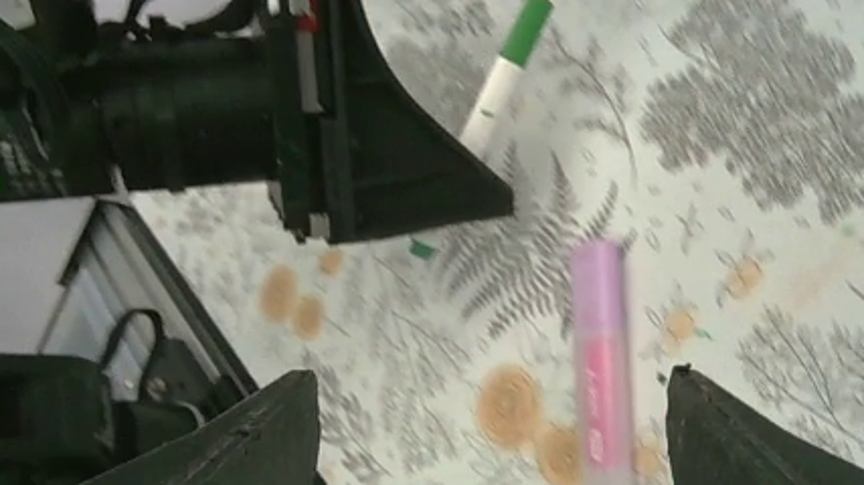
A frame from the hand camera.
Q: Pulling the tiny lilac cap at (601,257) toward the side edge of the photo it's closest to: left or right?
A: Right
Q: A vertical line starts at the photo's centre and slides sideways. To reach a side edge without ever crossing the tiny lilac cap at (601,257), which way should it slide, right or left?
A: Left
